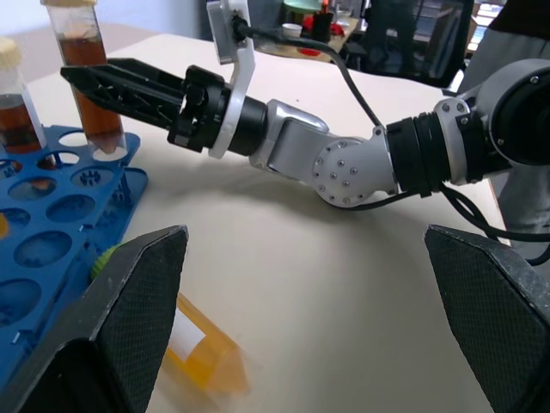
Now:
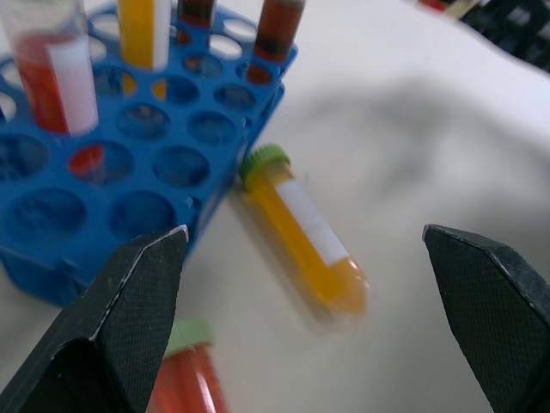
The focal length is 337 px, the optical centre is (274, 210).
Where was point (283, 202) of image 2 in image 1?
hidden
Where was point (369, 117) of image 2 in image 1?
[241, 170]
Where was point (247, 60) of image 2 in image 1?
[86, 166]
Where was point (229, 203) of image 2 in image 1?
hidden
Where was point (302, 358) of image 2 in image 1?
out of view
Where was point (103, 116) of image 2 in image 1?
out of view
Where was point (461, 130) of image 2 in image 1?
hidden
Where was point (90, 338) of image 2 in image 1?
on the gripper
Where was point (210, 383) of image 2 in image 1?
out of view
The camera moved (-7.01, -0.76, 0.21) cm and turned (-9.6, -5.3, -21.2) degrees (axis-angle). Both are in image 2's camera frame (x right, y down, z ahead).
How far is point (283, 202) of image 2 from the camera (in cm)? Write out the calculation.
Match in image 1: hidden, so can't triangulate
Depth by eye ≈ 20.6 cm
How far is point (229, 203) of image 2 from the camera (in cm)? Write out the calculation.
Match in image 1: hidden, so can't triangulate
Depth by eye ≈ 22.0 cm
